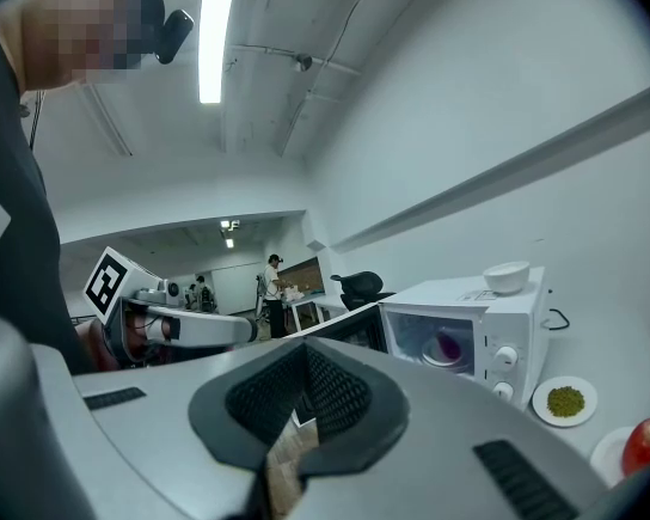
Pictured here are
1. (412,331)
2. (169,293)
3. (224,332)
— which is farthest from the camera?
(412,331)

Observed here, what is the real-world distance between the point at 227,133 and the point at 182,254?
419.2 centimetres

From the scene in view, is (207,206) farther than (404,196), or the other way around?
(207,206)

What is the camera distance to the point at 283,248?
467.0cm

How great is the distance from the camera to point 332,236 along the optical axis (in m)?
2.693

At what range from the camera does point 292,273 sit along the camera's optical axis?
464.6cm

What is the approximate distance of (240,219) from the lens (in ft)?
8.153

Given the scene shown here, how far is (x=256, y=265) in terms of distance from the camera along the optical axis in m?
5.166

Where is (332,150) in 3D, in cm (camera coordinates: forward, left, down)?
(221.4, -12.5, -148.8)

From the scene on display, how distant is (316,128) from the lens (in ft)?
7.655

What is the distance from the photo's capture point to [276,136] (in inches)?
100.63

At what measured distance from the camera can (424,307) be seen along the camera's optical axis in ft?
1.402

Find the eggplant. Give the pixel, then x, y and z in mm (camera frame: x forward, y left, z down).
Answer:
(446, 346), at (529, -413, 292)

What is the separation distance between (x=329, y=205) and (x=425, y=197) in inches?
59.47

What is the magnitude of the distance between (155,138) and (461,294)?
11.636ft

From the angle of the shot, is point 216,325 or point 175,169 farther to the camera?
point 175,169

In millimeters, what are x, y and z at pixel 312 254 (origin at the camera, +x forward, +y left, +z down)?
(3402, 236, -112)

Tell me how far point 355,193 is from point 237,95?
186.7 centimetres
